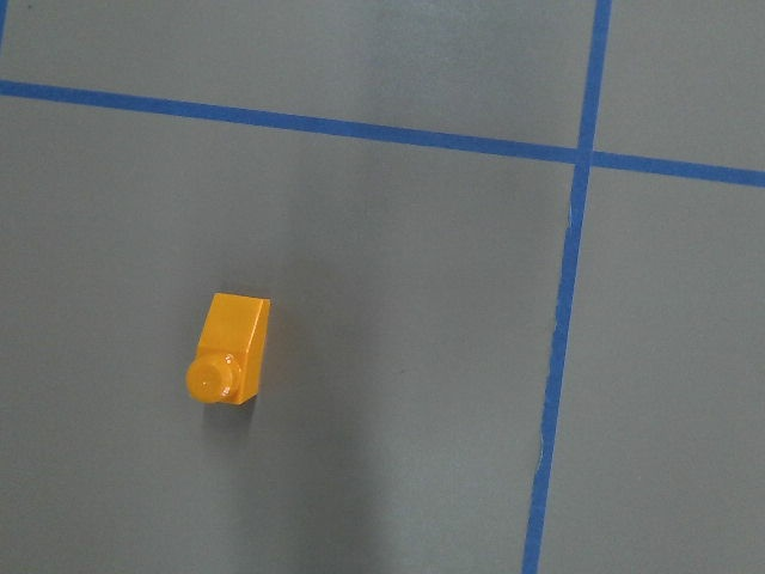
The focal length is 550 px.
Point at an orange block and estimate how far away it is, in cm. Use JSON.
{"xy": [224, 371], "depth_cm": 31.3}
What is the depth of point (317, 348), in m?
0.36
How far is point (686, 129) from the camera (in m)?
0.36
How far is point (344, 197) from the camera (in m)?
0.36
